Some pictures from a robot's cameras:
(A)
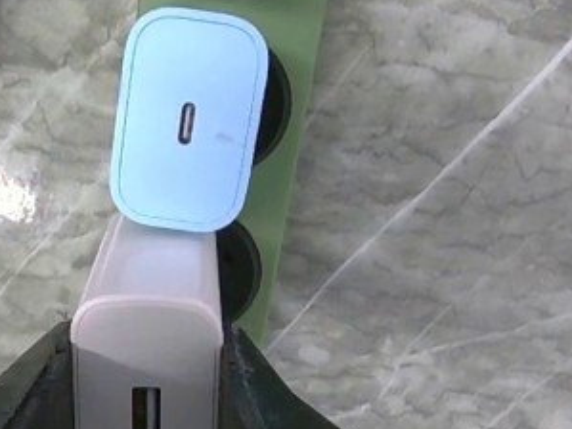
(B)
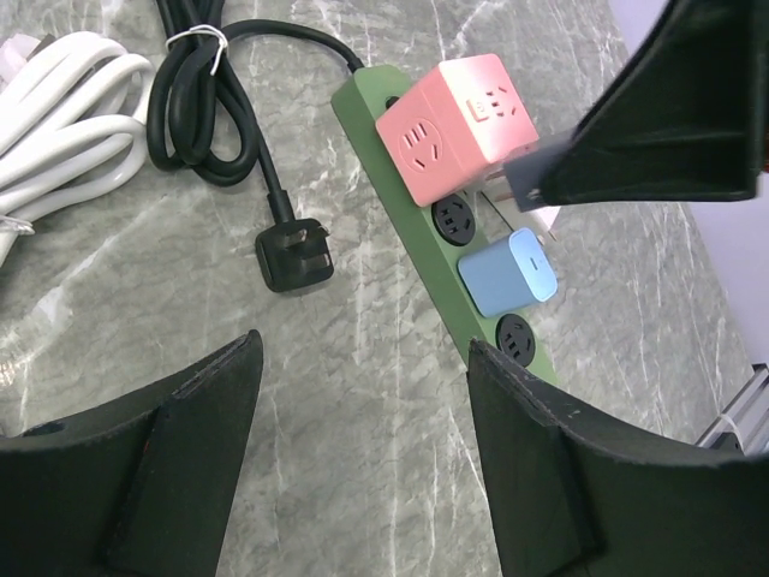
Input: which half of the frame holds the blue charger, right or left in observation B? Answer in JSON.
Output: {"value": "right"}
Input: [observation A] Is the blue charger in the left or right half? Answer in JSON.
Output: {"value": "left"}
